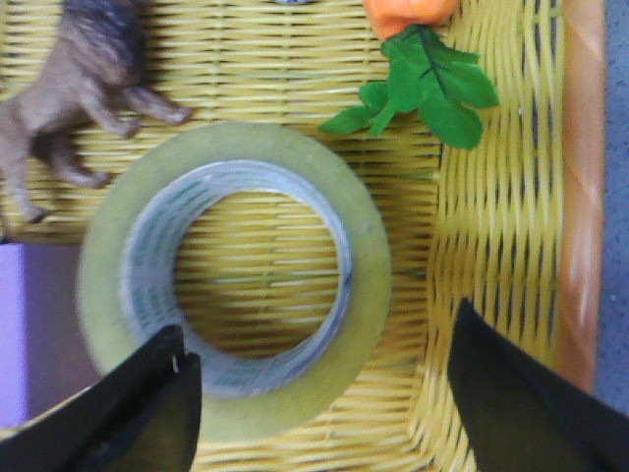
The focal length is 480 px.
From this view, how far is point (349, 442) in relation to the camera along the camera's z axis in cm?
21.4

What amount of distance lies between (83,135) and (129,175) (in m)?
0.071

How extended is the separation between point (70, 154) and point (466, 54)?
0.185 metres

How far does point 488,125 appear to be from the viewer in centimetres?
19.9

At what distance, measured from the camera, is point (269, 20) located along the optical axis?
0.795 ft

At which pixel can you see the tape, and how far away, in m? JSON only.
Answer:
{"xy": [370, 265], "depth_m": 0.176}

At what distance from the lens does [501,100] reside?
0.192 m

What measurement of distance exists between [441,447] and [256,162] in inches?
5.37

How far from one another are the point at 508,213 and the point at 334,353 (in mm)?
84

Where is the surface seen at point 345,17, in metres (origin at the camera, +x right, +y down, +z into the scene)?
(0.017, -0.102, 0.240)

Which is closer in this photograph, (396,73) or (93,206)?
(396,73)

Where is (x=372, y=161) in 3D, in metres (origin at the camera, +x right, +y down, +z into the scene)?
(0.030, -0.030, 0.233)

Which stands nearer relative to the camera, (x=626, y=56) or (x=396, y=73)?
(x=396, y=73)

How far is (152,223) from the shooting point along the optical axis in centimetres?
18.6

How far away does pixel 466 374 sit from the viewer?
10.4cm

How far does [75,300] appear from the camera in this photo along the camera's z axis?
0.200 metres

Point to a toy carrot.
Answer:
(412, 11)

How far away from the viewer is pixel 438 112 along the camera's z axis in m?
0.199

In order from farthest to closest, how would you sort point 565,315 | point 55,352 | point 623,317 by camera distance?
1. point 623,317
2. point 55,352
3. point 565,315

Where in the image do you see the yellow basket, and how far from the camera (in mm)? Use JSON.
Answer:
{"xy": [579, 196], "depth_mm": 163}

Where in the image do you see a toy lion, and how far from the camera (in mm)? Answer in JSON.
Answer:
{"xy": [89, 69], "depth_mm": 210}
